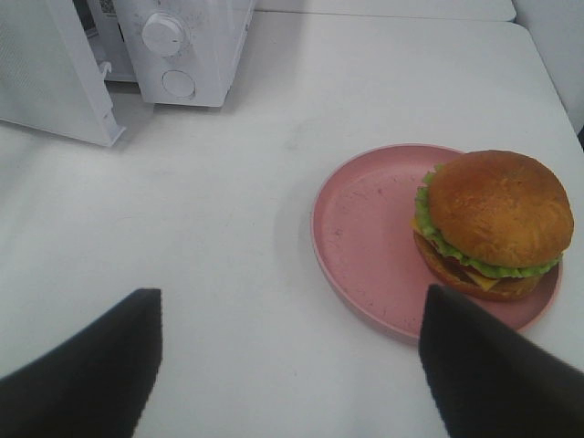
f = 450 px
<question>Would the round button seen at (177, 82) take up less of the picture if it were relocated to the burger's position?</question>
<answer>no</answer>
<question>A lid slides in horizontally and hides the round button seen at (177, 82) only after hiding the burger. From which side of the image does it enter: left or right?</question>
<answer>right</answer>
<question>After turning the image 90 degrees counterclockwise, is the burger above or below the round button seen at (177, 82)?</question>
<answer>above</answer>
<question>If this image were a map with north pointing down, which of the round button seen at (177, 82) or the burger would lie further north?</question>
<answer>the burger</answer>
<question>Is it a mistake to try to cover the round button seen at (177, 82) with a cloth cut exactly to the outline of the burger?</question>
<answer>no</answer>
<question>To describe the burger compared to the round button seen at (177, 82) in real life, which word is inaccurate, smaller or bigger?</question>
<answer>smaller</answer>
